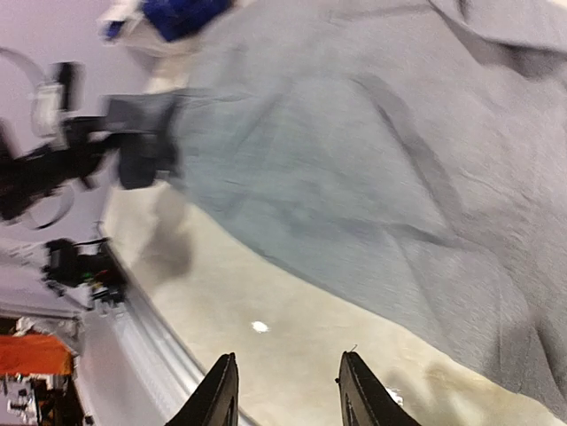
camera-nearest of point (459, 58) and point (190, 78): point (459, 58)
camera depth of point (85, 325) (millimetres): 670
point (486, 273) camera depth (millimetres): 162
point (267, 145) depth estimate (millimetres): 312
